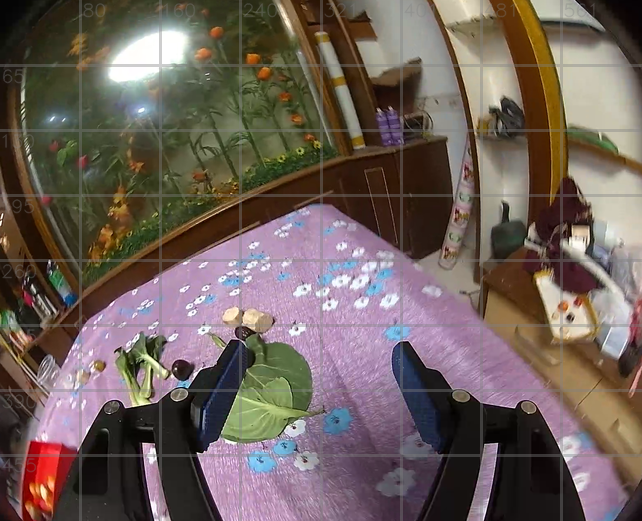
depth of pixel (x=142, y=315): 453 millimetres
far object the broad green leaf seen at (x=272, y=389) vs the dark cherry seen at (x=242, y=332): The dark cherry
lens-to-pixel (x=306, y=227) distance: 540 millimetres
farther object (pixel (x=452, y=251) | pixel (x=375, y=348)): Pixel (x=452, y=251)
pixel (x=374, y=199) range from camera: 1370 millimetres
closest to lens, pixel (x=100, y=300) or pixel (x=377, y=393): Pixel (x=377, y=393)
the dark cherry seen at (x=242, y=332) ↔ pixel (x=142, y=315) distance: 338 millimetres
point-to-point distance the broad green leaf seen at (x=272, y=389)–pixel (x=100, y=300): 1524 millimetres
